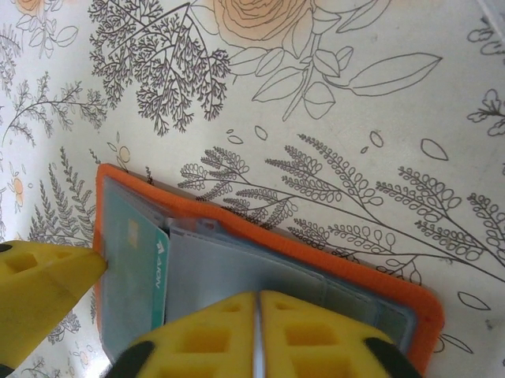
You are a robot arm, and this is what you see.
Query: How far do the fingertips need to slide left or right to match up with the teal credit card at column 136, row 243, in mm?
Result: left: 48 mm
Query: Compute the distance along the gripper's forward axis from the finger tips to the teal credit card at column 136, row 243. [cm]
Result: 3.3 cm
